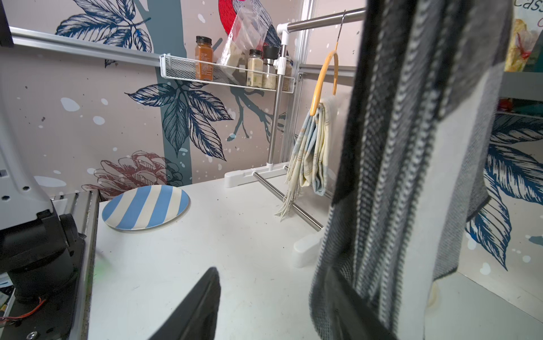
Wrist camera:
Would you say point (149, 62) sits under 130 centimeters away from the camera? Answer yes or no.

Yes.

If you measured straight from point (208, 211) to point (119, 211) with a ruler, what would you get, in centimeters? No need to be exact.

Around 22 centimeters, point to point.

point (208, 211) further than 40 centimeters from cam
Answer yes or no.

Yes.

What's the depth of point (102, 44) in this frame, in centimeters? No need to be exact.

About 46 centimeters.

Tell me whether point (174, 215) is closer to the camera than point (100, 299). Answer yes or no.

No.

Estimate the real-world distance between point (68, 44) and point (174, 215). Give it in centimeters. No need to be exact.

Roughly 43 centimeters.

